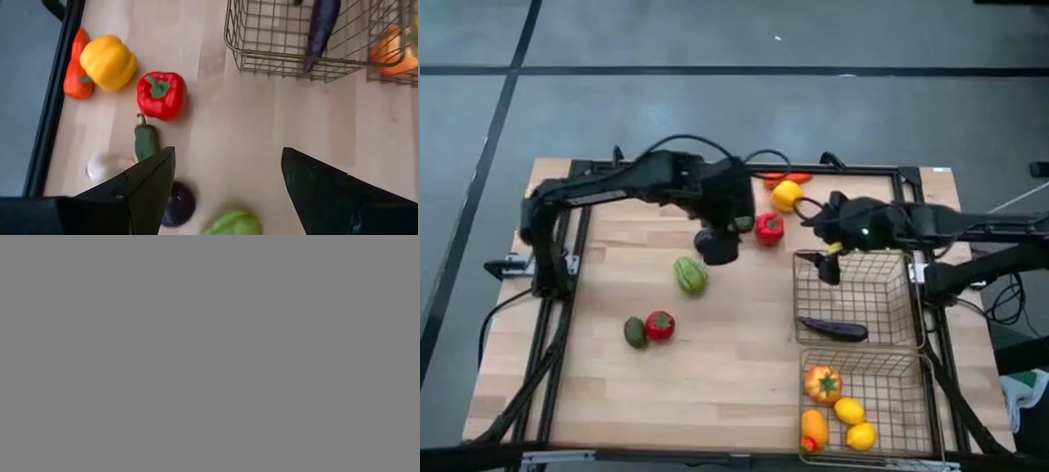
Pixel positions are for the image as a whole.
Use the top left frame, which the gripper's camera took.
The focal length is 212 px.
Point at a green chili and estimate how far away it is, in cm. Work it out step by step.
Pixel: (145, 138)
Edges: (135, 137), (158, 136)
Size in pixels = √((158 - 135)² + (137 - 136)²) = 23 px
True size ≈ 3.5 cm
Distance from the camera = focal length × true size / size in pixels = 212 × 3.5 / 23 = 32.3 cm
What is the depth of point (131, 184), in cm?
6.6
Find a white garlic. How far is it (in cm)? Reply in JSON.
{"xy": [104, 166], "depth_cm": 32.1}
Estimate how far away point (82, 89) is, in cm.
35.2
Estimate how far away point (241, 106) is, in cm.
36.6
